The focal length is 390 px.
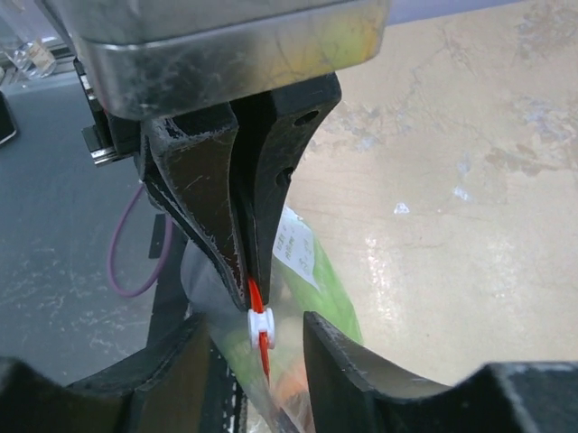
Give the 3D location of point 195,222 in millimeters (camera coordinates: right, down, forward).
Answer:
(-32, 2, 130)

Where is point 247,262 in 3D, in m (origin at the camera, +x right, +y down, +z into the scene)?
(-0.017, 0.019, 0.162)

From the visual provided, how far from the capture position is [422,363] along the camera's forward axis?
1.282 ft

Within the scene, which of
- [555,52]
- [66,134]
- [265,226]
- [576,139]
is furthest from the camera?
[66,134]

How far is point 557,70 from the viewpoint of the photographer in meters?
0.538

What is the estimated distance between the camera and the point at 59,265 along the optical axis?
0.514 m

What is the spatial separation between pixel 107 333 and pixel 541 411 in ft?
1.643

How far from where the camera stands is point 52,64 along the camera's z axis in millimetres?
751

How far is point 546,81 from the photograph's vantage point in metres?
0.532

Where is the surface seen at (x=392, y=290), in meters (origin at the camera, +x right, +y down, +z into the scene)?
(0.111, 0.080, 0.432)

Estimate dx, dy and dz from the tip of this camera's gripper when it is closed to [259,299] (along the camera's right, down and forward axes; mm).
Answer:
(0, -2, 26)

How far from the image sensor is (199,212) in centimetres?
12.6

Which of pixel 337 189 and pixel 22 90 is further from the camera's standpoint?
pixel 22 90

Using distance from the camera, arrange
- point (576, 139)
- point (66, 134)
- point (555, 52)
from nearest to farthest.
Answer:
1. point (576, 139)
2. point (555, 52)
3. point (66, 134)

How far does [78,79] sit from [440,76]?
63.2cm

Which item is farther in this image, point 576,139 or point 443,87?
point 443,87

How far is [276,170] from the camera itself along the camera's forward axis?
5.19 inches

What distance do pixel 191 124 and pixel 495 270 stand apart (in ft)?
1.365

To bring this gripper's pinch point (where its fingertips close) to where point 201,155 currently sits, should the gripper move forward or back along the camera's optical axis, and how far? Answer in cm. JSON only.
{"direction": "back", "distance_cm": 4.4}

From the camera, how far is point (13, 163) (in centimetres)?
63.1

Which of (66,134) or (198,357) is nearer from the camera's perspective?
(198,357)

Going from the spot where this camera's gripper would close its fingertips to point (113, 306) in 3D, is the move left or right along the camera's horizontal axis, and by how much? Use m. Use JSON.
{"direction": "left", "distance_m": 0.206}

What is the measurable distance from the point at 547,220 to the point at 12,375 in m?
0.509

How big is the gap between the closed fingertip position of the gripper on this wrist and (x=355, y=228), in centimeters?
34.4

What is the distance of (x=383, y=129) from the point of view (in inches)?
21.29

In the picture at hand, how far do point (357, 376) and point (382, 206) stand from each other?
0.419 metres

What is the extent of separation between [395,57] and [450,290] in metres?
0.367
